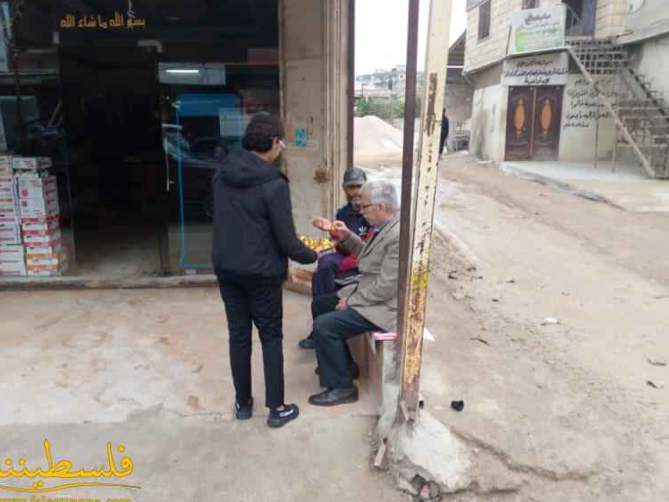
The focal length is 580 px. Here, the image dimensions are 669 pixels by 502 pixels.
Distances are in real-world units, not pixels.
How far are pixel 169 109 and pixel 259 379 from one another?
2.91 meters

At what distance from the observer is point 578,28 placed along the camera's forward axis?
18.9 m

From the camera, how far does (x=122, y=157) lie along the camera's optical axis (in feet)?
33.1

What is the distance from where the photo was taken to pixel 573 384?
12.3 ft

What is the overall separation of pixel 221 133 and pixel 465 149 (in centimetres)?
2219

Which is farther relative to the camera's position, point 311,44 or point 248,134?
point 311,44

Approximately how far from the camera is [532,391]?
11.9 feet

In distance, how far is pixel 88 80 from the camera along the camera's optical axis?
987 centimetres

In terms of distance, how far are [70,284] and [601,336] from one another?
465 cm

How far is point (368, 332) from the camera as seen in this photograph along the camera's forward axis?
10.9ft

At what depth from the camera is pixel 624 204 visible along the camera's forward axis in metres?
10.3

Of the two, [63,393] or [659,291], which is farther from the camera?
[659,291]

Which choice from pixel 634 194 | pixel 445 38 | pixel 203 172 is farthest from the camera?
pixel 634 194

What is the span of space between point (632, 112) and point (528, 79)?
3807mm

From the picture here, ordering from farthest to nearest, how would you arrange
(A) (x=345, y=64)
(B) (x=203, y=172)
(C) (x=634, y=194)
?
(C) (x=634, y=194) → (B) (x=203, y=172) → (A) (x=345, y=64)

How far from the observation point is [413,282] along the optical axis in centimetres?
265

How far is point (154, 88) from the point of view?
993cm

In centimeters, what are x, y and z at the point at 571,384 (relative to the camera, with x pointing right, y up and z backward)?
(155, -87, -376)

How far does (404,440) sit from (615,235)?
6.70m

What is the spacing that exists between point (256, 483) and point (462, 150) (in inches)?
971

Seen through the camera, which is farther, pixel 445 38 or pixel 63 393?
pixel 63 393

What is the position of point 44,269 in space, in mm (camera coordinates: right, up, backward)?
(-2737, -177, -5388)

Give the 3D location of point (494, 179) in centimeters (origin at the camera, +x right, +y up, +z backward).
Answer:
(430, 193, -1556)
